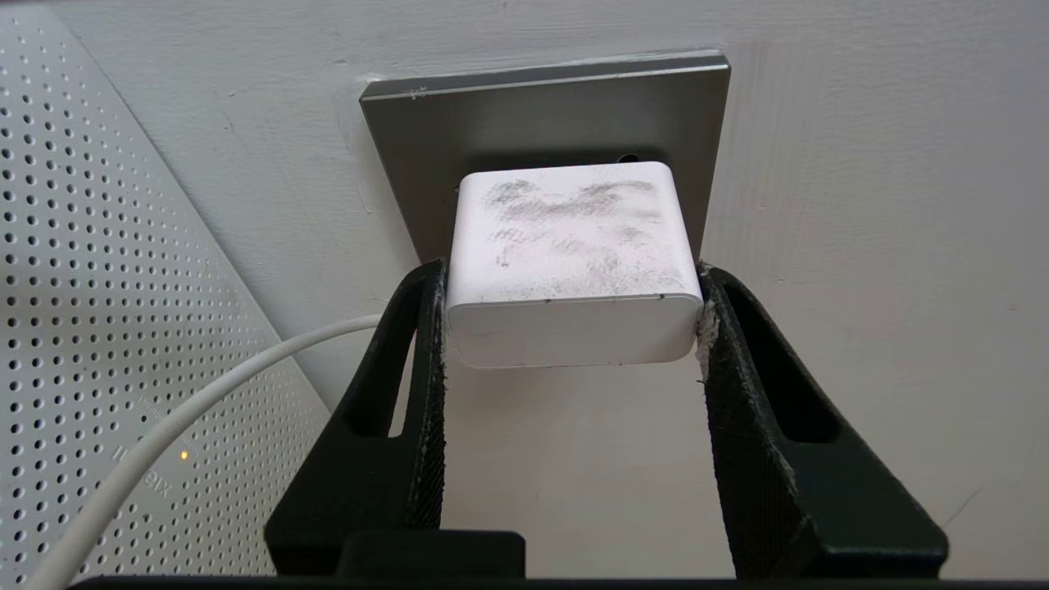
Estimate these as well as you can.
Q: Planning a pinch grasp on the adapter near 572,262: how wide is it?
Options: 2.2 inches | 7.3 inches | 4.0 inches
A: 2.2 inches
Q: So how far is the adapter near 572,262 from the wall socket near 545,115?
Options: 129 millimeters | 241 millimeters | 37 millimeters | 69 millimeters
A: 37 millimeters
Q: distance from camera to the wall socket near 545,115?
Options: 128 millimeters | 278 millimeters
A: 128 millimeters
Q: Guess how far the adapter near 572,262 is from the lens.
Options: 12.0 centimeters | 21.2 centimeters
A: 12.0 centimeters
